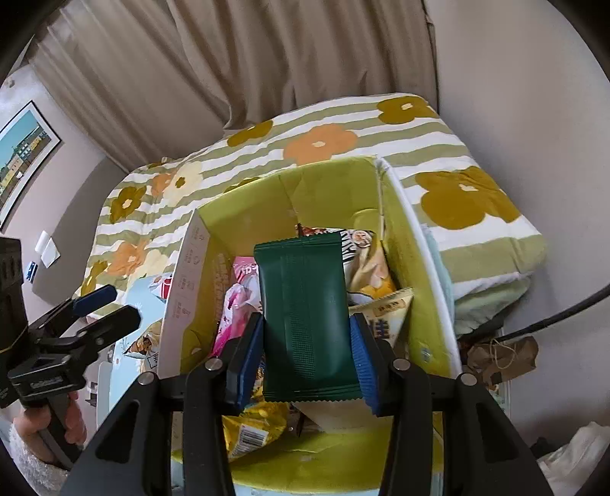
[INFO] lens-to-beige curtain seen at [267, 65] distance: 877 mm
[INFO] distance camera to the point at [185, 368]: 208 mm
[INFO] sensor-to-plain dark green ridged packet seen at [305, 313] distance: 116 mm
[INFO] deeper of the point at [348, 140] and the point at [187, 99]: the point at [187, 99]
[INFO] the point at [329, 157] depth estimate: 755 mm
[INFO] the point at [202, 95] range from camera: 1012 mm
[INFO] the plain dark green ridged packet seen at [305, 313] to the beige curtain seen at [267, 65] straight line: 1292 mm
